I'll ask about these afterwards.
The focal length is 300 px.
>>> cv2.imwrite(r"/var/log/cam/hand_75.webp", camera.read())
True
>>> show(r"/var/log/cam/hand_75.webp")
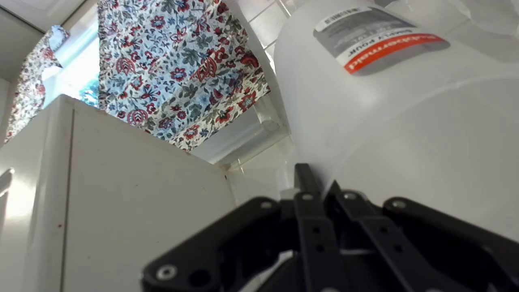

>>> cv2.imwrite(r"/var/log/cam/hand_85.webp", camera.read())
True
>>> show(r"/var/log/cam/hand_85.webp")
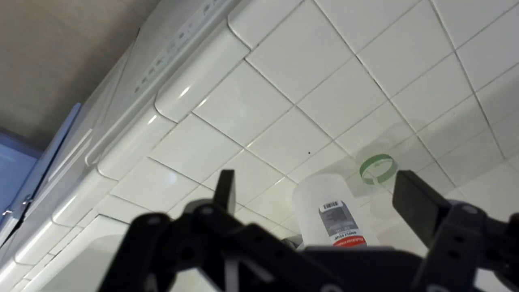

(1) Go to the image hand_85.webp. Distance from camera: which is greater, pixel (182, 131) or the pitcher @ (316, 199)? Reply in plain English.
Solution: Between pixel (182, 131) and the pitcher @ (316, 199), the greater distance from the camera belongs to the pitcher @ (316, 199).
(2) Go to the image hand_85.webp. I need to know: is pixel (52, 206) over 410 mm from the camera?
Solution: Yes.
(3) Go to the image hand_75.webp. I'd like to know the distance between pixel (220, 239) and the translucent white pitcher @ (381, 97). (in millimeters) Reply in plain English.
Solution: Measured point to point, pixel (220, 239) and the translucent white pitcher @ (381, 97) are 94 mm apart.
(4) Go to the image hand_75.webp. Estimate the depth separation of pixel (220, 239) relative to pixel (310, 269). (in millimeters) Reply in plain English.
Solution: Behind pixel (310, 269), at a greater camera distance, sits pixel (220, 239), by 21 mm.
